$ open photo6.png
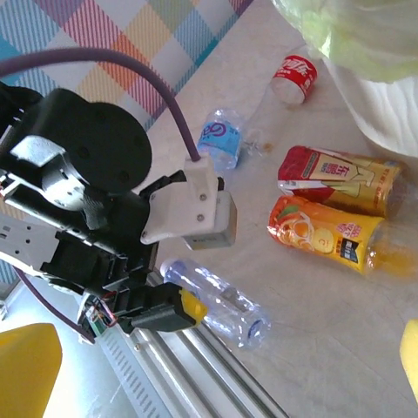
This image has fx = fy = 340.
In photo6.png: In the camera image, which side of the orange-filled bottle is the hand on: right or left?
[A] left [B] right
A
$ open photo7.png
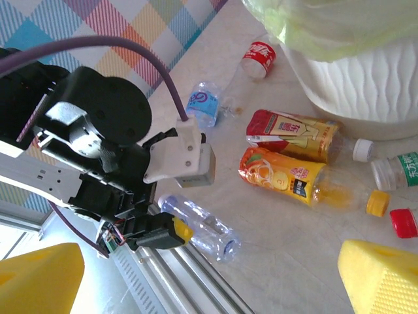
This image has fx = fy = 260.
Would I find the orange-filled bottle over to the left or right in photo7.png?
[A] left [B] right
B
